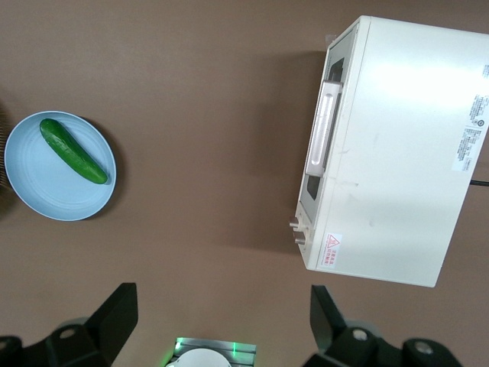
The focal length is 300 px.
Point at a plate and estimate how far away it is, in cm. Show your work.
Location: (46, 183)
Endpoints: (18, 123), (102, 207)
Span in the image = √((102 - 18)² + (207 - 123)²) = 119 px
True span ≈ 22.9 cm
Distance = focal length × true span / span in the image = 300 × 22.9 / 119 = 57.7 cm
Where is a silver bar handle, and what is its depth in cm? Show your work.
Location: (330, 88)
Endpoints: (312, 175), (332, 82)
Span in the image = √((332 - 312)² + (175 - 82)²) = 95 px
True span ≈ 13.1 cm
Distance = focal length × true span / span in the image = 300 × 13.1 / 95 = 41.4 cm
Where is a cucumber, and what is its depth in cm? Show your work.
Location: (55, 134)
Endpoints: (42, 120), (100, 184)
Span in the image = √((100 - 42)² + (184 - 120)²) = 86 px
True span ≈ 16.3 cm
Distance = focal length × true span / span in the image = 300 × 16.3 / 86 = 56.9 cm
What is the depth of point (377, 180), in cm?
41.0
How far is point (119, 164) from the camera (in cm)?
61.6
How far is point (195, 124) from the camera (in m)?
0.598
